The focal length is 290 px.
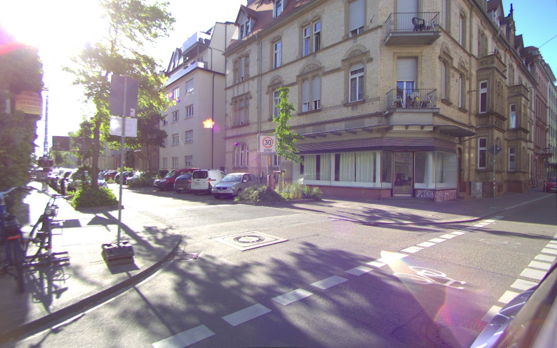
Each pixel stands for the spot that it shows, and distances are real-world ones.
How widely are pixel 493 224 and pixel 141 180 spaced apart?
28.4 m

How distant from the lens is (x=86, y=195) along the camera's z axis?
10.6 m

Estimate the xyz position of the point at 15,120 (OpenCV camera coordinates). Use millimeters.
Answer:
(-7837, -1447, 8692)

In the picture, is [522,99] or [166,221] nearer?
[166,221]

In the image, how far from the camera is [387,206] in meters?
12.5

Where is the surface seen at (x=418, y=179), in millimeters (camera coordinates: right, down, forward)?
(9511, 531, 19076)

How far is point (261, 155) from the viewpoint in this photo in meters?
23.1

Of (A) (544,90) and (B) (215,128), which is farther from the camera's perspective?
(A) (544,90)

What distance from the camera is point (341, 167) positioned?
17.9 metres

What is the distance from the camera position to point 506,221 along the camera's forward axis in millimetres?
9431

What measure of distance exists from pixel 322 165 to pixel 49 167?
38.3 meters

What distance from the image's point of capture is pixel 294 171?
66.8 ft

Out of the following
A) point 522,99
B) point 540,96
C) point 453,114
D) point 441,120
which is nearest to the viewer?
point 441,120

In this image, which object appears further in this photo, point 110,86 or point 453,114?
point 453,114

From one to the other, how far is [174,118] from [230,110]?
14.2 meters

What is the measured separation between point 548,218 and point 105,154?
78620 mm

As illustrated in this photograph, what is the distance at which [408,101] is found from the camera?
49.5 ft

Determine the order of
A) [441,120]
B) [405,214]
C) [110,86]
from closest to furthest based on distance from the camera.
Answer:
1. [110,86]
2. [405,214]
3. [441,120]

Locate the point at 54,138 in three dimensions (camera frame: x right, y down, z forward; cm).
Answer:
(-910, -129, 1189)

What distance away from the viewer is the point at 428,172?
15.9 meters

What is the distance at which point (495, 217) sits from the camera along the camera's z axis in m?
10.3

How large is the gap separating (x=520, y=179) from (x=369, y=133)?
18.8 m

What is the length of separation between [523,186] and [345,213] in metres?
23.9
